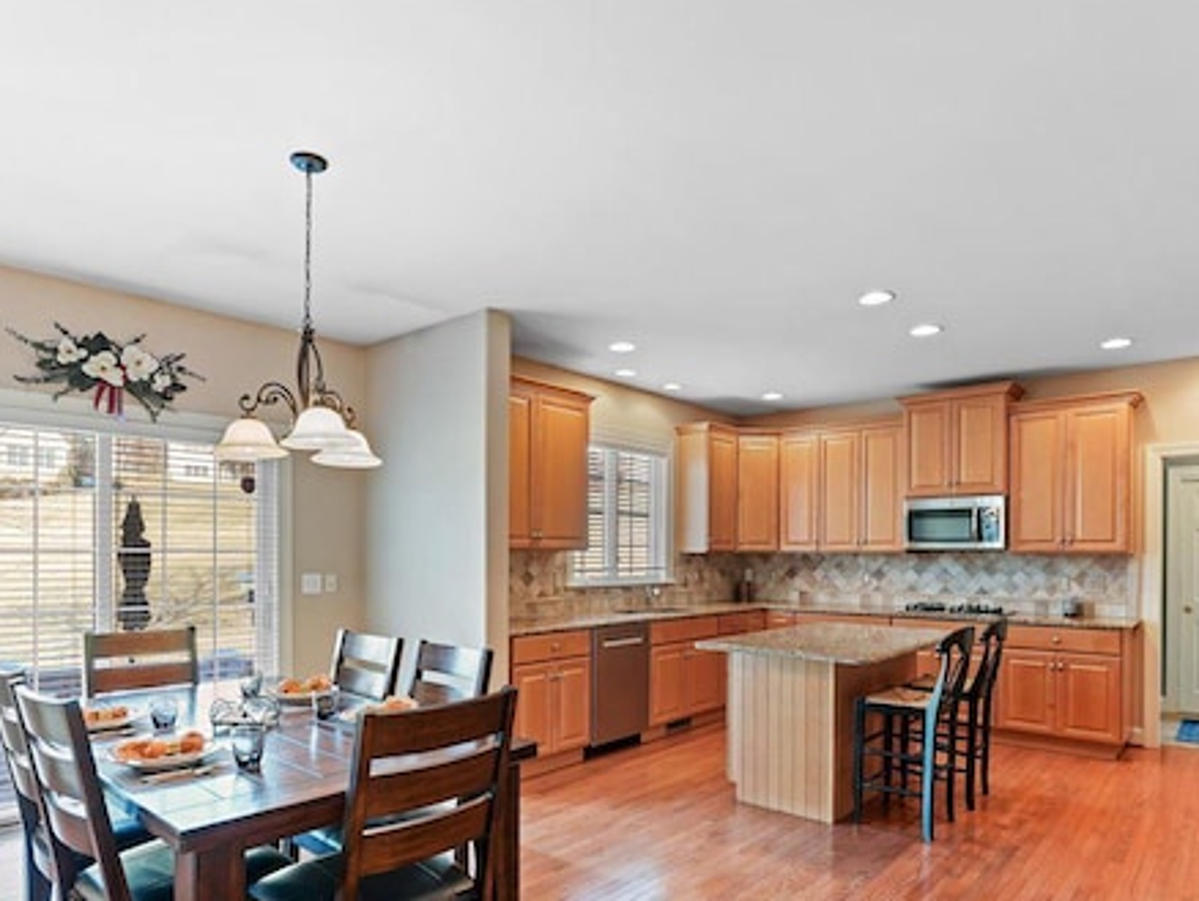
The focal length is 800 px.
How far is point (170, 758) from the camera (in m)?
2.143
